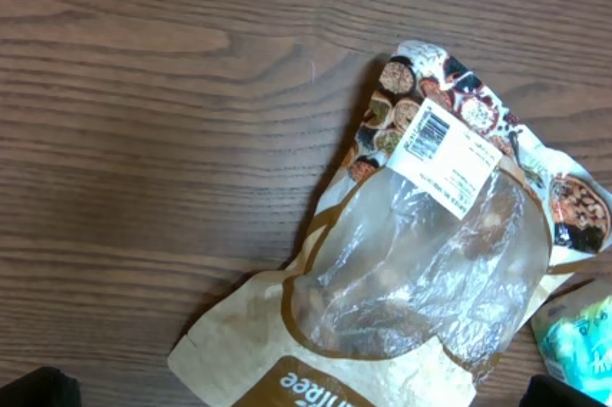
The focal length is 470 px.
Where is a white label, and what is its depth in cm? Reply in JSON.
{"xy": [445, 158], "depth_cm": 21.6}
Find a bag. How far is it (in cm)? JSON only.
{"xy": [340, 356], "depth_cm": 22.1}
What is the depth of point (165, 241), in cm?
25.8
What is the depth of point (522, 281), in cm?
23.2
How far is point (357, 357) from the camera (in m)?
0.221
